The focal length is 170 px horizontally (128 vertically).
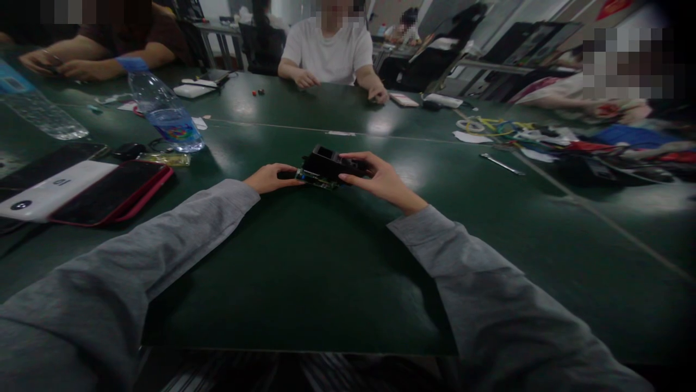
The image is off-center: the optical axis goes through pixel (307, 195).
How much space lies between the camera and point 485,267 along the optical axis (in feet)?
0.630

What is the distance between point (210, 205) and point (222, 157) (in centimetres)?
444.9

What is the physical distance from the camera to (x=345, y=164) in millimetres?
275

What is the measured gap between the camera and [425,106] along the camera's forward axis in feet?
2.508

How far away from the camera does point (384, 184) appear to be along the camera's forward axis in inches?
10.08

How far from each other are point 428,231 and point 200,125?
2.127 feet

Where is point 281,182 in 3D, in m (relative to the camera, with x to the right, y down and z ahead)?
(-0.049, -0.032, 0.316)

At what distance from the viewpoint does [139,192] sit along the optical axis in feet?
0.956

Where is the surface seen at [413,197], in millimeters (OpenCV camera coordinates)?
(156, 4, 246)

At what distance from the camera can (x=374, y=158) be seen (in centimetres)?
27.0

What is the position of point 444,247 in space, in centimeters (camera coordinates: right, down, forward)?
(18.1, 9.0, 22.1)

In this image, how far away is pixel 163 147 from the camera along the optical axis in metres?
0.435

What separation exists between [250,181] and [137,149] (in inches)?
12.54

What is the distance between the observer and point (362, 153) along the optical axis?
0.273 m

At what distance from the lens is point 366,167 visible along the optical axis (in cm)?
29.5
